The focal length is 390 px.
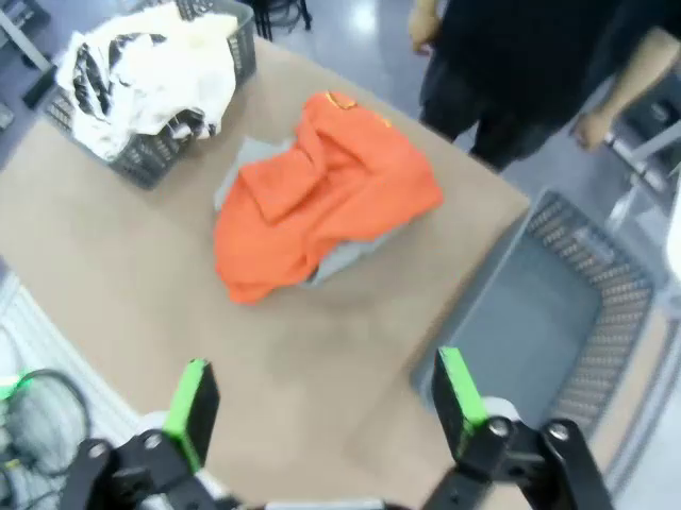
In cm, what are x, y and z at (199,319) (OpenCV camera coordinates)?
(-18.9, 7.4, 49.5)

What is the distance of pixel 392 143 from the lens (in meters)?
0.474

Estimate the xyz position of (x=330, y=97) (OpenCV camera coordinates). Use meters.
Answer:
(-0.014, -0.231, 0.505)

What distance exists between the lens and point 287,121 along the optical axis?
55.6 cm

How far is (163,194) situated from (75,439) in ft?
1.704

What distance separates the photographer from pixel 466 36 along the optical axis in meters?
0.595

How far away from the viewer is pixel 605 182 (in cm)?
151.0

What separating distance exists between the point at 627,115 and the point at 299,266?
211.0cm

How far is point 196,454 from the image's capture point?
0.104 meters

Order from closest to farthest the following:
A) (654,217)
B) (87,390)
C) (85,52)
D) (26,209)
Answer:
(85,52), (26,209), (87,390), (654,217)

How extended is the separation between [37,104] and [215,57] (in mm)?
1958

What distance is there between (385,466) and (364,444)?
0.142ft

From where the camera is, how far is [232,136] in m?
0.550

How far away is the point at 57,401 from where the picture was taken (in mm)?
595

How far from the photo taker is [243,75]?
1.807ft

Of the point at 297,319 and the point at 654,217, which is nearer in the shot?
the point at 297,319

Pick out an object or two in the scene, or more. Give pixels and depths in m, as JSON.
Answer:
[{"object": "grey garment", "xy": [356, 254], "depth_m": 0.484}, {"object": "orange garment", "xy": [320, 203], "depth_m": 0.459}]

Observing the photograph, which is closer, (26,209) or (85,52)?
(85,52)
